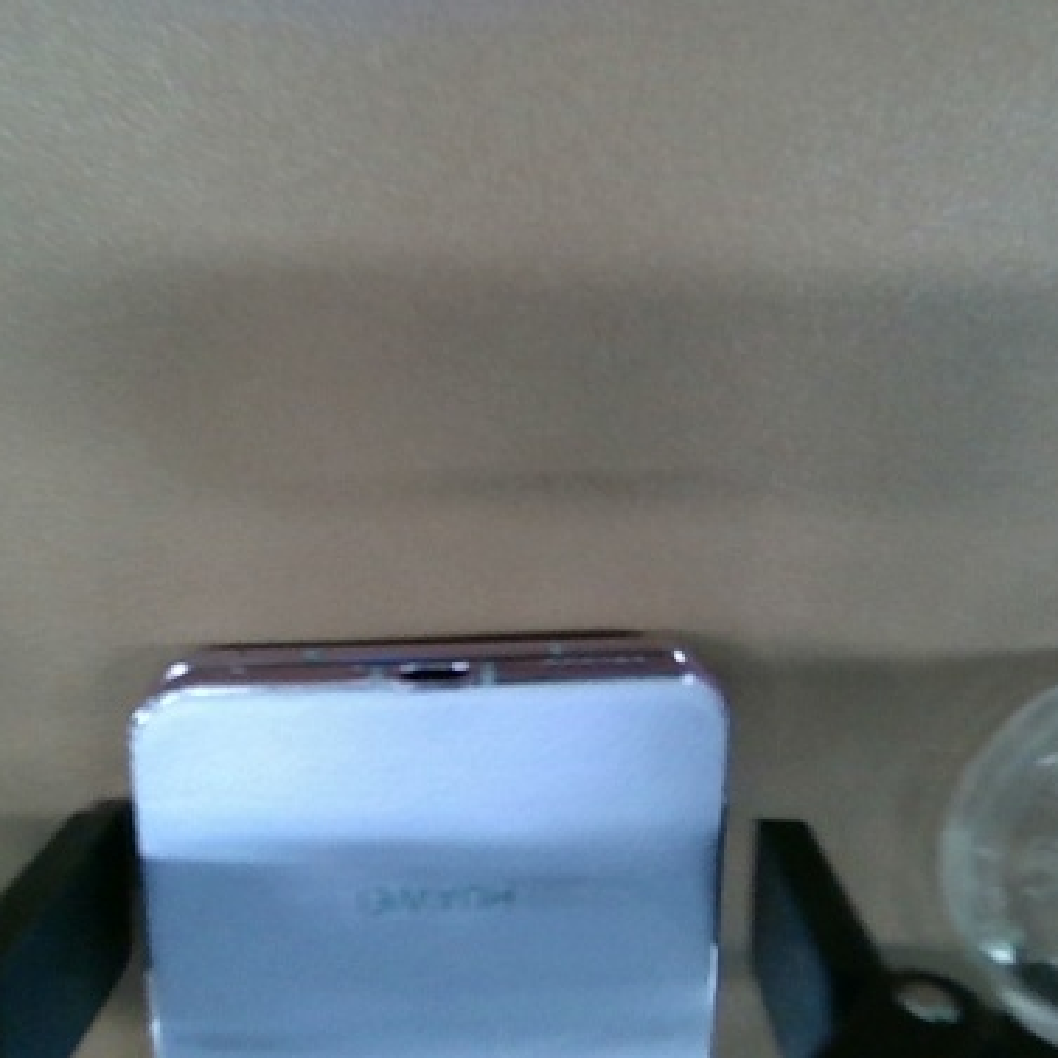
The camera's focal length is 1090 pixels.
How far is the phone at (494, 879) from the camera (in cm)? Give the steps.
Real span ~ 7.4 cm
Edges: (141, 879), (719, 879)
Span in pixels = 719 - 141 = 578 px
Depth = focal length * real span / span in pixels = 1090 * 7.4 / 578 = 14.0 cm
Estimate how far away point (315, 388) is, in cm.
13.6
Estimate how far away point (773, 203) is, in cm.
13.8
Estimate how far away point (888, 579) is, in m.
0.151
